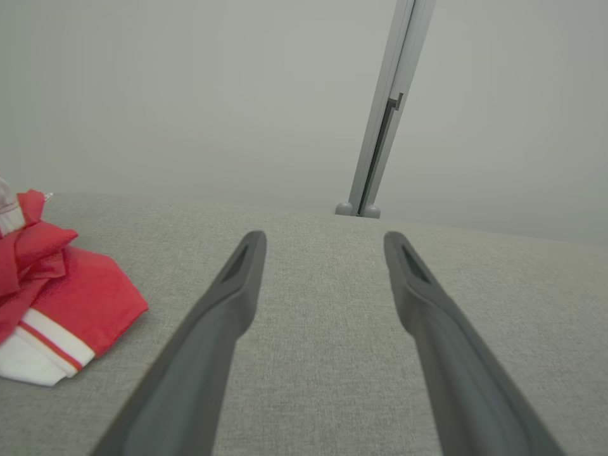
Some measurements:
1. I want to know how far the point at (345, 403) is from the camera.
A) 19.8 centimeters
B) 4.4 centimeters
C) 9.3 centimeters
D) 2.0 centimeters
A)
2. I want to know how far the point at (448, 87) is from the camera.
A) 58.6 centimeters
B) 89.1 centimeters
A)
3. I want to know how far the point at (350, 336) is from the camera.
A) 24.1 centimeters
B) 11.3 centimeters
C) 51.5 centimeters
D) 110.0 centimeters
A)
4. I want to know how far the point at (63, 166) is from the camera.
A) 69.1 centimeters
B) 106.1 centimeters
A)
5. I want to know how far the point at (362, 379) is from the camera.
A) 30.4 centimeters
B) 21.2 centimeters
B)
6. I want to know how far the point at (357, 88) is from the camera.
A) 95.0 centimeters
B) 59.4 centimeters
B)
